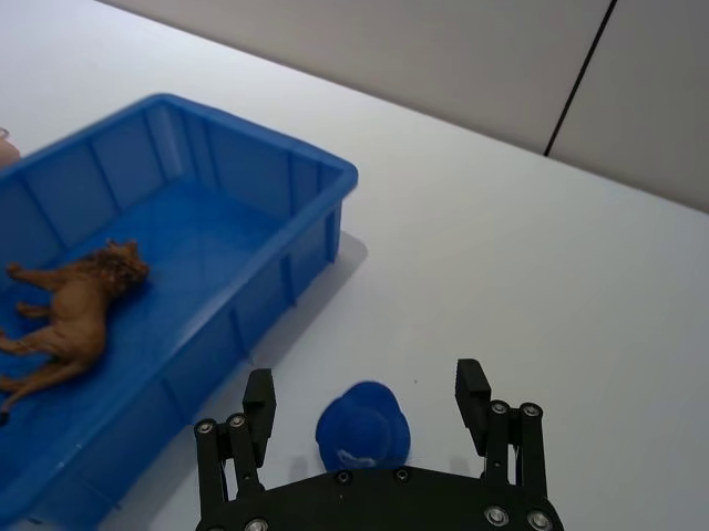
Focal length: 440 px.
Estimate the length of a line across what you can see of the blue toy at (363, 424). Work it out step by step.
Actual size ≈ 4.5 cm
Edge pixels: (315, 427), (407, 422)
Size in pixels = √((407 - 315)² + (427 - 422)²) = 92 px
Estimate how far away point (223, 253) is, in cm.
31.3
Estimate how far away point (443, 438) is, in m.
0.234
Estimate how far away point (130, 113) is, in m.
0.305
